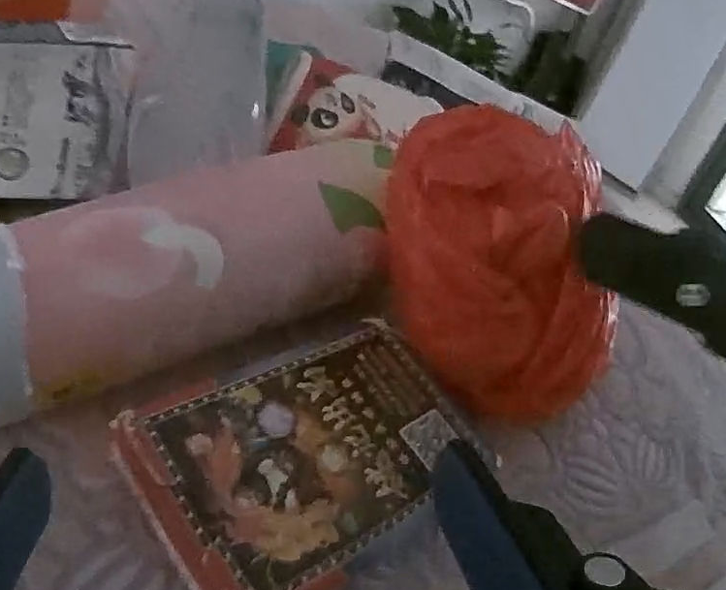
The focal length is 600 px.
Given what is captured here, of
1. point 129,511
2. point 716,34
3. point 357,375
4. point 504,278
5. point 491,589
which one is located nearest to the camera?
point 491,589

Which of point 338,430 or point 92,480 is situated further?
point 338,430

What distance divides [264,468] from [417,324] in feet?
0.20

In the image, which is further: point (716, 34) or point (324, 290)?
point (716, 34)

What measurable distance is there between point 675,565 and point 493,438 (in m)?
0.09

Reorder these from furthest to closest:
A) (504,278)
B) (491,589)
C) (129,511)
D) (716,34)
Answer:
(716,34), (504,278), (129,511), (491,589)

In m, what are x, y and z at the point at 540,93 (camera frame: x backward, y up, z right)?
(-2.557, 0.905, 0.840)

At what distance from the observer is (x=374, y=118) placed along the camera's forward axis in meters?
0.21

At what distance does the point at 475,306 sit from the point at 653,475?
0.351 ft

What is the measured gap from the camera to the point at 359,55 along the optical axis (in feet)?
1.16

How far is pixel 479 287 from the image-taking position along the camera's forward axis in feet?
0.50

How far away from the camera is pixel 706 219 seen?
9.460 ft

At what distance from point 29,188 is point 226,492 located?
9.8cm

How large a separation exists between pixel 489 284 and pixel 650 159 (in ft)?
9.69

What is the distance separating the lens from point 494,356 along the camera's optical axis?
0.536 ft

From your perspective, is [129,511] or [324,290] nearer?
[129,511]

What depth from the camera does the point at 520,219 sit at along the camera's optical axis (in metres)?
0.15

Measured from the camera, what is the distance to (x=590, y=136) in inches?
105.46

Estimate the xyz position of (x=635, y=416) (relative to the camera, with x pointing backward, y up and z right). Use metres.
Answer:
(-0.208, -0.045, 0.105)

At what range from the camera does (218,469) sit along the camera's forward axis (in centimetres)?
14.0

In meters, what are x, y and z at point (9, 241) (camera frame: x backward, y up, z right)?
(-0.120, 0.013, -0.081)

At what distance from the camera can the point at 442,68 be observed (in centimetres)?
27.6

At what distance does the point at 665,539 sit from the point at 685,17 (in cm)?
280.3
